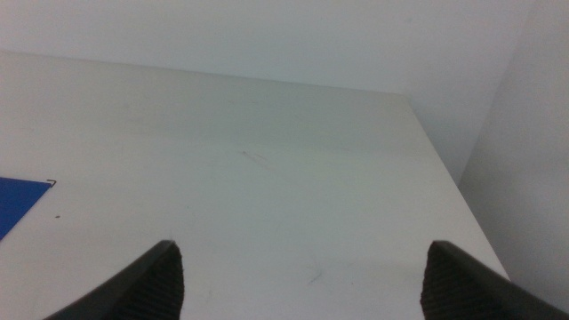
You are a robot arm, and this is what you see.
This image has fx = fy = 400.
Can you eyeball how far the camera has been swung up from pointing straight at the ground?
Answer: 58°
